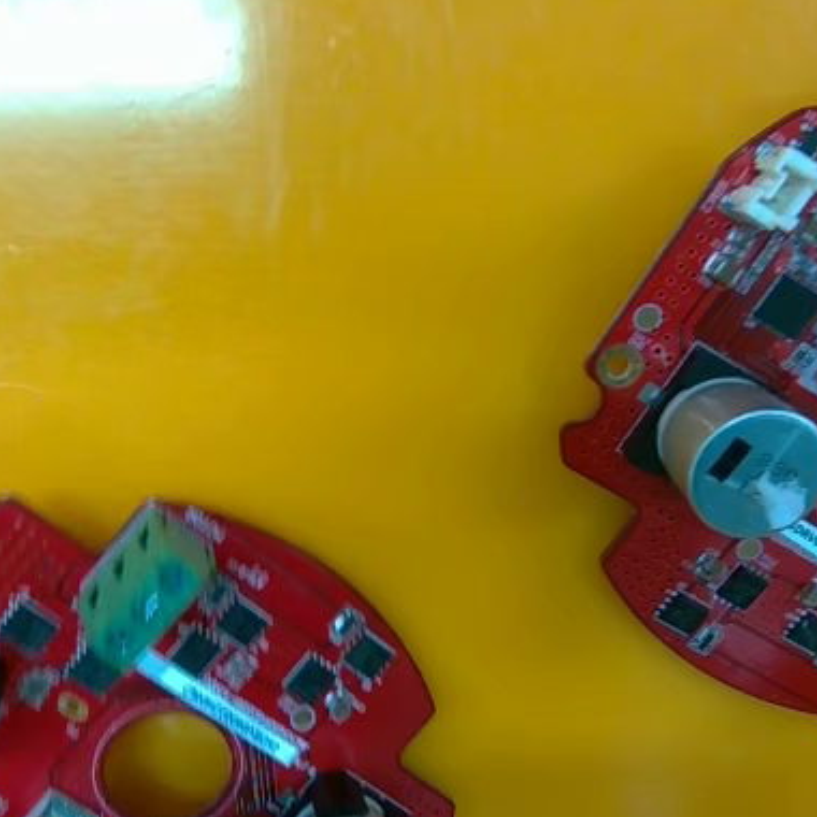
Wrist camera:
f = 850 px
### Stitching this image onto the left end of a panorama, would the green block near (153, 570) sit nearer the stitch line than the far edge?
No

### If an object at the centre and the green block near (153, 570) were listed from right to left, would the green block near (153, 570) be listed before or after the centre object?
After

